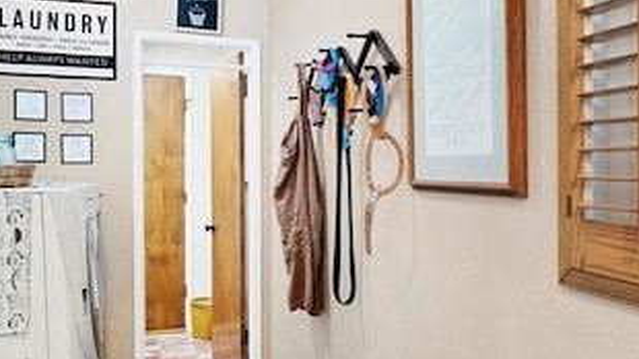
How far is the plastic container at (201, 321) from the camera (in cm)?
518.4
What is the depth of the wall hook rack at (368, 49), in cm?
212.0
